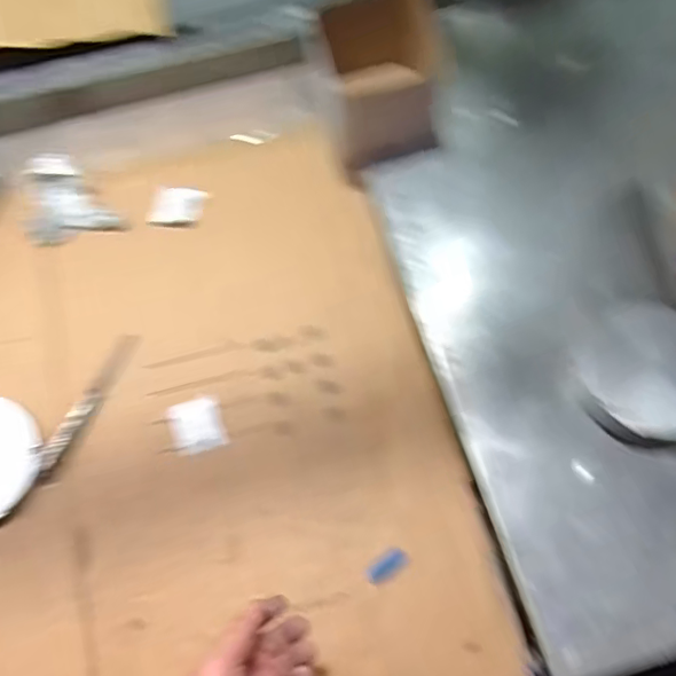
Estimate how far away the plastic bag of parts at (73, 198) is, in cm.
78.7
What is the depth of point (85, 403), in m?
0.693
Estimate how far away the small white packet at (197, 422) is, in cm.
70.0
